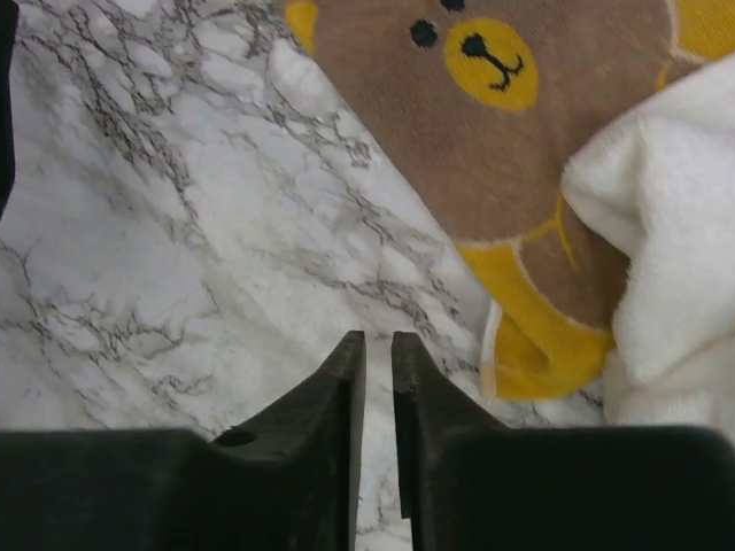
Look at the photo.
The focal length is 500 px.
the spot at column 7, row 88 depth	20.8 cm
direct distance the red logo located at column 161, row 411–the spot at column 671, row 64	no red logo visible
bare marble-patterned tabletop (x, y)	column 144, row 287
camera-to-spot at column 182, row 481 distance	3.3 cm
